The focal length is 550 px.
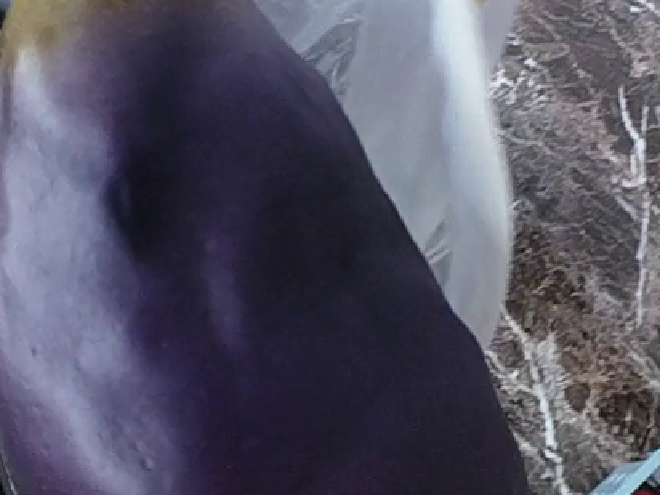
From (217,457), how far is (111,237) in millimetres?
23

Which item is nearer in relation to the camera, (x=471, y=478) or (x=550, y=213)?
(x=471, y=478)

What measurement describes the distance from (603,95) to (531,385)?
207 mm

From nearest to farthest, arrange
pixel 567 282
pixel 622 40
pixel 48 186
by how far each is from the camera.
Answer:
pixel 48 186
pixel 567 282
pixel 622 40

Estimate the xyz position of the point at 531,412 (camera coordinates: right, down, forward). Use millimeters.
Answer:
(114, 92, 285)

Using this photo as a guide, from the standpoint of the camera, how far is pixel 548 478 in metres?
0.269

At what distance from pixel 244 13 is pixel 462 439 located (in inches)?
2.30

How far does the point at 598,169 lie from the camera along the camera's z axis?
1.073 feet

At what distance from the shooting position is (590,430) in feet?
0.895

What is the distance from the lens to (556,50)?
36.7cm

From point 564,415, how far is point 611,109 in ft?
0.681

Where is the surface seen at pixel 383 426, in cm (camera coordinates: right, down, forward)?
(0.6, 2.0, 5.8)

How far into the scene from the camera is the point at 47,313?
4.9 centimetres

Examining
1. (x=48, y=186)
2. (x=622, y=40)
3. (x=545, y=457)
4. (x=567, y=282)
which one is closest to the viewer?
(x=48, y=186)

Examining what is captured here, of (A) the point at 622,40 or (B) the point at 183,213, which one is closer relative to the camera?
(B) the point at 183,213

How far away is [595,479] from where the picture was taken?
10.32 inches

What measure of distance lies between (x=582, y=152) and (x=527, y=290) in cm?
10.3

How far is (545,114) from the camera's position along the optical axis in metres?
0.350

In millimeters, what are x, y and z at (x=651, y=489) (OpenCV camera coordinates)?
(160, 118, 222)

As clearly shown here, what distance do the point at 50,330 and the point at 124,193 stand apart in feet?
0.052

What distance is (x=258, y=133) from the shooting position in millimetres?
57

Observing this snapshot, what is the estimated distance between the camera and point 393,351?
0.202 ft
